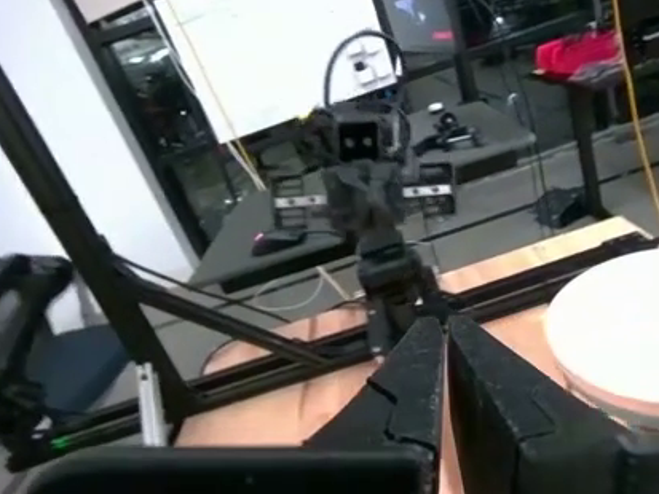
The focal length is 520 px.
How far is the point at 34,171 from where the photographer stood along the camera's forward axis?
66.1 centimetres

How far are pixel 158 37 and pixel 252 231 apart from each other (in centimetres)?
270.6

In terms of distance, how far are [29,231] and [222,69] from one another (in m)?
1.45

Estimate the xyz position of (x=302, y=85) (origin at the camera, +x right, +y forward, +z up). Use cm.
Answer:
(-16.1, 332.7, 103.0)

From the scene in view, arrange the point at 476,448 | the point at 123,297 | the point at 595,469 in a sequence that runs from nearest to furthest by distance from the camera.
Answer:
1. the point at 595,469
2. the point at 476,448
3. the point at 123,297

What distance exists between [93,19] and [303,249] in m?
3.22

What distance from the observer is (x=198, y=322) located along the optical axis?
29.40 inches

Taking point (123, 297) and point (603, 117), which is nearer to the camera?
point (123, 297)

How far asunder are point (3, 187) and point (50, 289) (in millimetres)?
2341

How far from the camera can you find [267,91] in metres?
3.36

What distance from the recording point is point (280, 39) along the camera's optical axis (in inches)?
127.91

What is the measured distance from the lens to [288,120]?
11.198 feet

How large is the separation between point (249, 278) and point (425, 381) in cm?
105.6

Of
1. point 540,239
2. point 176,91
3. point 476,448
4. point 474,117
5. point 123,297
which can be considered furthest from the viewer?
point 176,91

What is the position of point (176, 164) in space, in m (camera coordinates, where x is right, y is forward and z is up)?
(-1.055, 3.775, 0.576)

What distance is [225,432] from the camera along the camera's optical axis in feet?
2.41

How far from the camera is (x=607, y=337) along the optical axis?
0.35 meters

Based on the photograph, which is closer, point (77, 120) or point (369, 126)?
point (369, 126)

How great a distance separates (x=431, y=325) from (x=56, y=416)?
3.093ft

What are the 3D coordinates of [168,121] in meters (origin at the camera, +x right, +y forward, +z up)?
(-1.079, 3.670, 0.853)

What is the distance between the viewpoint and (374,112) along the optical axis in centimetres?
53.5

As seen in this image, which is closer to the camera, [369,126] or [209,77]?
[369,126]

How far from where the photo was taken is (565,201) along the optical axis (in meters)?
2.67
